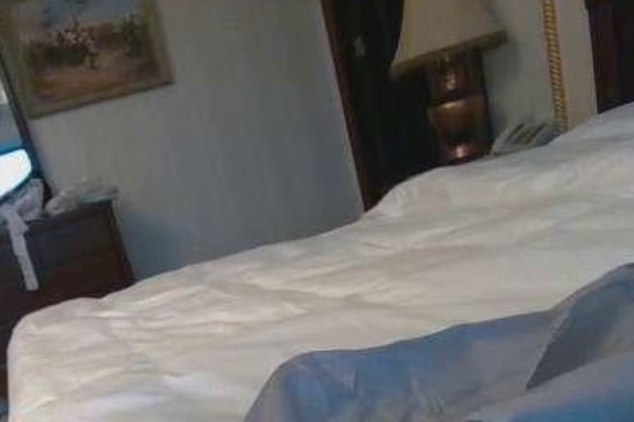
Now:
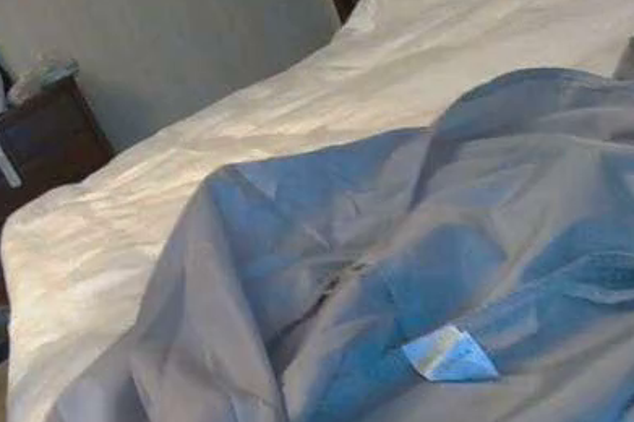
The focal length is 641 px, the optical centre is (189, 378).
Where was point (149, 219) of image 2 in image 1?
[173, 350]
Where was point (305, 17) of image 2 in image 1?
[330, 194]
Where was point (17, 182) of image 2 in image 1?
[34, 285]
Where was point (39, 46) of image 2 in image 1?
[85, 169]
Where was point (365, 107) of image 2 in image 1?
[401, 286]
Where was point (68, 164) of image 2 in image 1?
[90, 279]
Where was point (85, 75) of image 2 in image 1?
[122, 202]
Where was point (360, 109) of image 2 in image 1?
[396, 286]
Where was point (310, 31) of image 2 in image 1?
[335, 209]
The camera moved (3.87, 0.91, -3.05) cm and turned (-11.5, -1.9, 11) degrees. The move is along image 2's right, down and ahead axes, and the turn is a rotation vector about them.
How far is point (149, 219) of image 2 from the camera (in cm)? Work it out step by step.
In image 1: (173, 350)
Lens distortion: small
With the camera's turn undone = (173, 350) rotated by (11.5, 1.9, -11) degrees = (176, 221)
Disparity in x = 176 - 149 = 27 px
Pixels from centre = 176 - 189 = -13 px
Depth = (focal length * move right - pixels from centre * move ahead) / disparity = (641 * 3.87 - (-13) * (-3.05)) / 27 = (2480.67 - 39.65) / 27 = 2441.02 / 27 = 90.4 cm
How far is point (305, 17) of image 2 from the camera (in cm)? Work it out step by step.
In image 1: (330, 194)
Lens distortion: small
With the camera's turn undone = (330, 194) rotated by (11.5, 1.9, -11) degrees = (311, 14)
Disparity in x = 311 - 305 = 6 px, too small to triangulate
Depth by eye ~ 359.3 cm
